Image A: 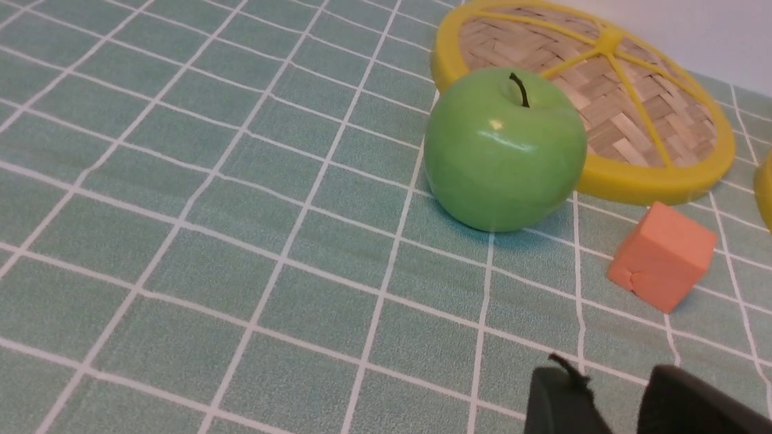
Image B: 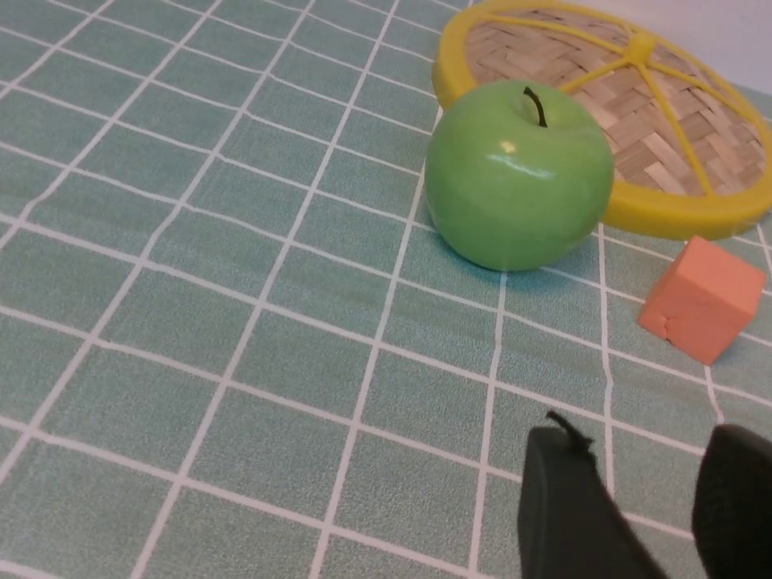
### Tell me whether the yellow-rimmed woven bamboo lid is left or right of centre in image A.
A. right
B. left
A. right

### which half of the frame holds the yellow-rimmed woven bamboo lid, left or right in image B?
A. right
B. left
A. right

